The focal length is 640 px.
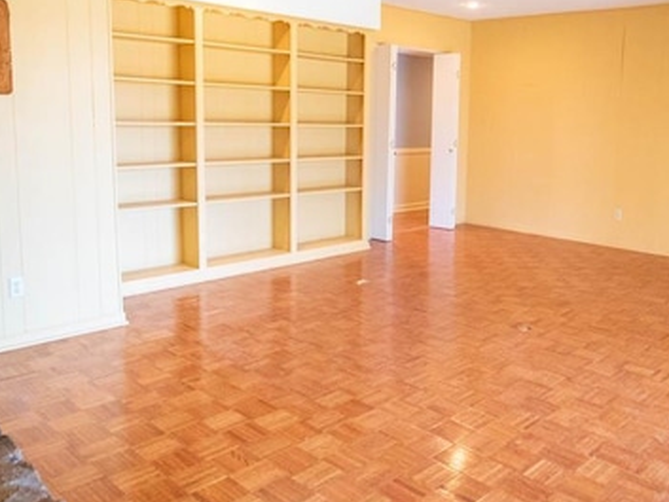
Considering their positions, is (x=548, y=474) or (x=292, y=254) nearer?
(x=548, y=474)

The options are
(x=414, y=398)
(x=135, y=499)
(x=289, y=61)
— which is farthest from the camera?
(x=289, y=61)

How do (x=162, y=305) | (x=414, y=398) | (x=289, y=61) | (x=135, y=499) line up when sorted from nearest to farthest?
(x=135, y=499) < (x=414, y=398) < (x=162, y=305) < (x=289, y=61)

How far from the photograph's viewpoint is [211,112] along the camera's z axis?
528cm

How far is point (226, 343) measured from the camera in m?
3.81

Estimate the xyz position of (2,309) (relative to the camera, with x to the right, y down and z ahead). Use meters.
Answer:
(-1.77, 0.30, 3.75)

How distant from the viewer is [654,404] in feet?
9.51

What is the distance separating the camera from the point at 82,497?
94.0 inches

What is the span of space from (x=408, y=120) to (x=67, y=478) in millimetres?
7167

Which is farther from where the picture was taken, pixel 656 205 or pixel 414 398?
pixel 656 205

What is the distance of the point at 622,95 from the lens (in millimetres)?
6015

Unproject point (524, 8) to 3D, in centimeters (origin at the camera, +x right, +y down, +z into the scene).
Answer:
(196, -251, 620)

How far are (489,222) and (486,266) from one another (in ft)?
6.83

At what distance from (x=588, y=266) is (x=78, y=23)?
441 centimetres

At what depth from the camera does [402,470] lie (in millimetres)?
2455

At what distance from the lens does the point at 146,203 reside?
4879 mm

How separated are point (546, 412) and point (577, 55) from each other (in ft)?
15.5

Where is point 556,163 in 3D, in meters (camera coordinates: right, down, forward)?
(2.44, -0.96, 6.70)

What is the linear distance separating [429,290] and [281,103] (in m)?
2.12

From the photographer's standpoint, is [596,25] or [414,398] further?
[596,25]

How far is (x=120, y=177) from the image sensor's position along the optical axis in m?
4.88

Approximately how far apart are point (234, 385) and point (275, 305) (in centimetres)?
129

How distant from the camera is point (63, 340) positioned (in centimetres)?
392
